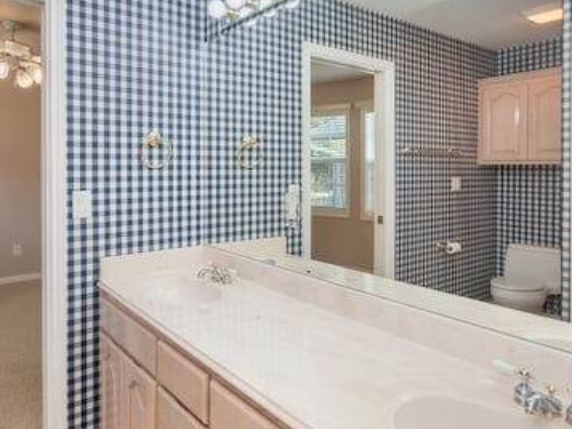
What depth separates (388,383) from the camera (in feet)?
3.76

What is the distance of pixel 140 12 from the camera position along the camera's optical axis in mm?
2081

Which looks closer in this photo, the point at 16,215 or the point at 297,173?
the point at 297,173

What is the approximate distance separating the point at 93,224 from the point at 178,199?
42cm

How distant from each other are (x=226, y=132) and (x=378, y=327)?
1.20 metres

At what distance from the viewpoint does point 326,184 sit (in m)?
1.81

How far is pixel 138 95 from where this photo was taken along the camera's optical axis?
2.10 meters

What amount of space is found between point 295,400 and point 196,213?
1441 mm

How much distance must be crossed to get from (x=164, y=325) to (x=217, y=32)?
1446 millimetres

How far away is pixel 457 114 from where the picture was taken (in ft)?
4.36

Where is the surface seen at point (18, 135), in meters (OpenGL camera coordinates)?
(-3.03, 0.90, -4.98)

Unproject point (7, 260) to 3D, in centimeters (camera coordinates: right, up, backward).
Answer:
(-311, -50, -503)

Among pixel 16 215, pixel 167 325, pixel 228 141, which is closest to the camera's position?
pixel 167 325

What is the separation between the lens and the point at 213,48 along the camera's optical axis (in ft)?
7.38

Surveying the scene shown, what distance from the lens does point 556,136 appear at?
112 centimetres

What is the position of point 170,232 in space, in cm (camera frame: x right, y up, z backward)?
(-57, -8, -226)

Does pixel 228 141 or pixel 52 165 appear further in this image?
pixel 228 141

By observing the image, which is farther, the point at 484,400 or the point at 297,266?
the point at 297,266

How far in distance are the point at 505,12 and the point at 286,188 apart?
1.10 metres

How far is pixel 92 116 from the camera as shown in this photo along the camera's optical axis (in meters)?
1.98

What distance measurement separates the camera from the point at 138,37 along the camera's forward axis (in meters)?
2.08

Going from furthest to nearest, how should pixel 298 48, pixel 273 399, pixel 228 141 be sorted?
1. pixel 228 141
2. pixel 298 48
3. pixel 273 399

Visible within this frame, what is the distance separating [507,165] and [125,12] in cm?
174
